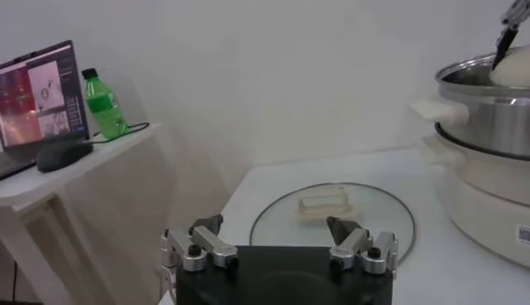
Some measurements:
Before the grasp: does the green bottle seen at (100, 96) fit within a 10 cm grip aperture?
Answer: Yes
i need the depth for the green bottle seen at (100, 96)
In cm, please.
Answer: 62.6 cm
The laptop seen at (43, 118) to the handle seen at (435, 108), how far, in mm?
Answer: 932 mm
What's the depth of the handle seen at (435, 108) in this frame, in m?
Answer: 0.339 m
